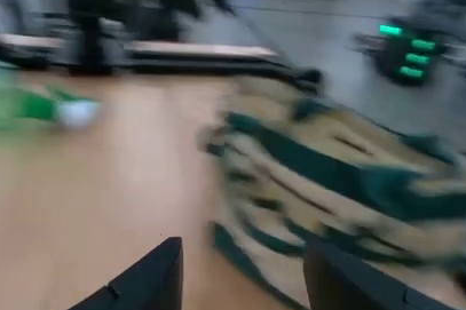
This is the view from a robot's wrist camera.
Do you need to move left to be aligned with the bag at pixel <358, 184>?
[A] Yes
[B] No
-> B
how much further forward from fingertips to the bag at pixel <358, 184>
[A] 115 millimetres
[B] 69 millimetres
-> A
